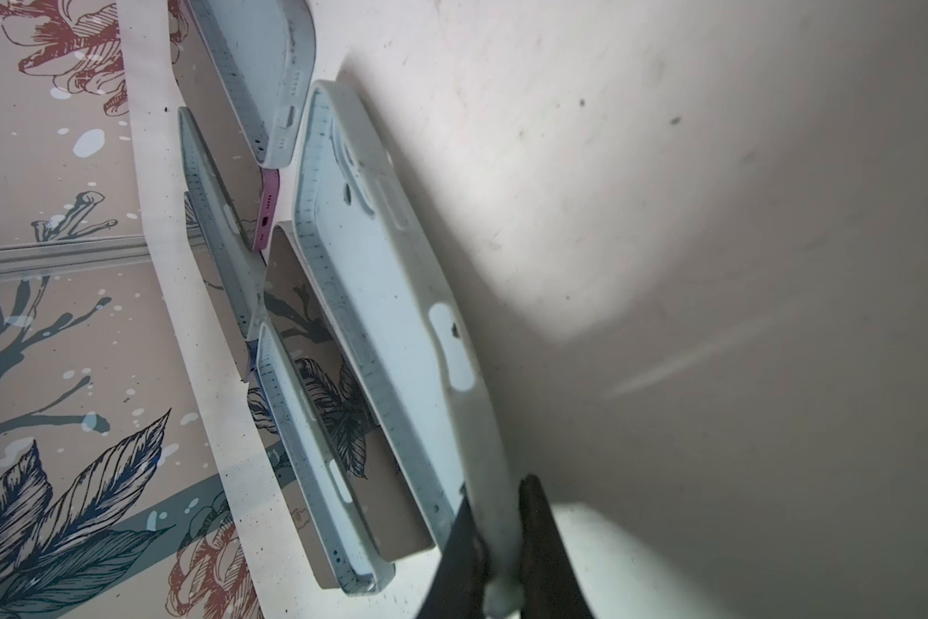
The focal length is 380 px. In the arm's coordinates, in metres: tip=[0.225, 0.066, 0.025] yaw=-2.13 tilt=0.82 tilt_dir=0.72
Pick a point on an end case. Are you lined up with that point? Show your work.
End case: pixel (376, 297)
Going straight down, the gripper lands at: (533, 467)
Error right in the picture ≈ -0.066 m
Error up in the picture ≈ 0.033 m
Picture right, in the arm's axes = (cos(yaw), sin(yaw)) = (cos(-2.13), sin(-2.13)) = (-0.531, -0.848)
Picture up, in the arm's axes = (-sin(yaw), cos(yaw)) = (0.848, -0.531)
Move = error right × picture right + error up × picture up = -0.066 × (-0.531, -0.848) + 0.033 × (0.848, -0.531) = (0.063, 0.038) m
New position = tip + move = (0.225, 0.066) + (0.063, 0.038) = (0.288, 0.104) m
Length of the move = √(0.063² + 0.038²) = 0.074 m
Lined up (within 0.02 m)? 0.074 ≥ 0.02, so no
